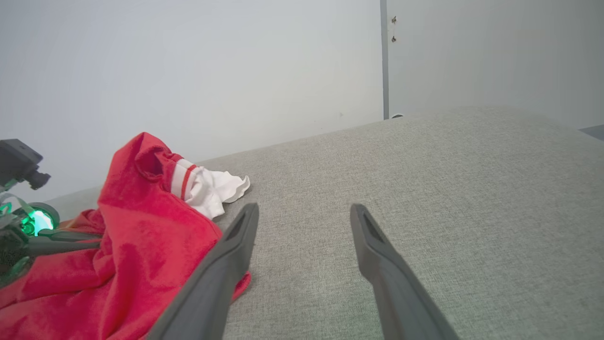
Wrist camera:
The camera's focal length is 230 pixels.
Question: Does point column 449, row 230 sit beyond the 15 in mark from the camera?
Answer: no

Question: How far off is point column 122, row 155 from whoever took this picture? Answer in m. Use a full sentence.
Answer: Seen from the camera, point column 122, row 155 lies at a depth of 0.195 m.

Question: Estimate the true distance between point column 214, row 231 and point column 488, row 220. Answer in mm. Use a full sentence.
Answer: The distance from point column 214, row 231 to point column 488, row 220 is 213 mm.

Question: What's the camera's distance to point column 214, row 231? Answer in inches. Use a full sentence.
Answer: The distance between the lens and point column 214, row 231 is 7.4 in.

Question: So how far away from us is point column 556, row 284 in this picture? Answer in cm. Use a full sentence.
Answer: Looking through the camera, point column 556, row 284 is about 13.1 cm away.

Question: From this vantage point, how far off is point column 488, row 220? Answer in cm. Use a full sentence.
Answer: Along the camera's viewing axis, point column 488, row 220 is 17.4 cm out.

